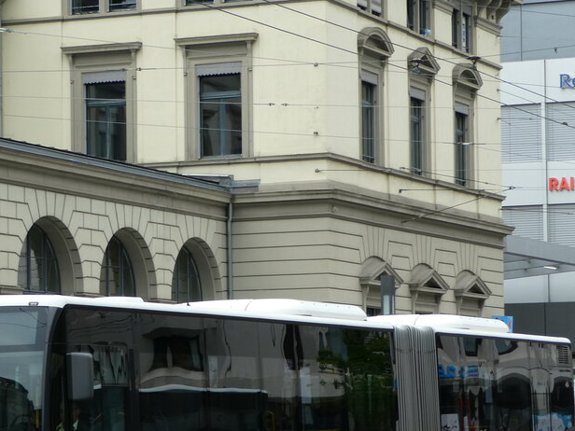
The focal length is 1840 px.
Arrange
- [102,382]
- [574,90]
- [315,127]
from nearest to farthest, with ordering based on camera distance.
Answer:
[102,382]
[315,127]
[574,90]

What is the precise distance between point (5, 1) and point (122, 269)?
8.94m

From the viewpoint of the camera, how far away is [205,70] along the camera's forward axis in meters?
43.4

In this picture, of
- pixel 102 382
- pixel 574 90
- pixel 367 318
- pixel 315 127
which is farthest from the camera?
pixel 574 90

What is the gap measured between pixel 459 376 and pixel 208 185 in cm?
1710

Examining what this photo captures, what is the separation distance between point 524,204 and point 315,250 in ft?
73.0

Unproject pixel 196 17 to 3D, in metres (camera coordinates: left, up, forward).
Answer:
(2.14, 4.66, 43.39)

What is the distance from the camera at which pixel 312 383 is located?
2122 cm

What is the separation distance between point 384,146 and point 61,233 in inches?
457

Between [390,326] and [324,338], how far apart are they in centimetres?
215

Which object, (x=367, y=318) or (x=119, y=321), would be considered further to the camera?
(x=367, y=318)

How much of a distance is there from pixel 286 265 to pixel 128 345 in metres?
24.8

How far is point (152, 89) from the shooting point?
1712 inches

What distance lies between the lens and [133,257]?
39348mm

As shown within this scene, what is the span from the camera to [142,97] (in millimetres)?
43684

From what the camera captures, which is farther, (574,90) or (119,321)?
(574,90)

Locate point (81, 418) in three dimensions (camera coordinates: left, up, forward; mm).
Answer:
(1897, -1872, 16848)

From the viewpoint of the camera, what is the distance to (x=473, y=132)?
168 ft

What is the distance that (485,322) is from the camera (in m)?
26.4

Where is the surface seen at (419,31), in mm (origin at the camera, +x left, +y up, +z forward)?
(-3391, 4739, 47808)

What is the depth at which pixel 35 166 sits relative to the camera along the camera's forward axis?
34929 mm

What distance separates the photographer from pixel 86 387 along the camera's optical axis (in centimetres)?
1633
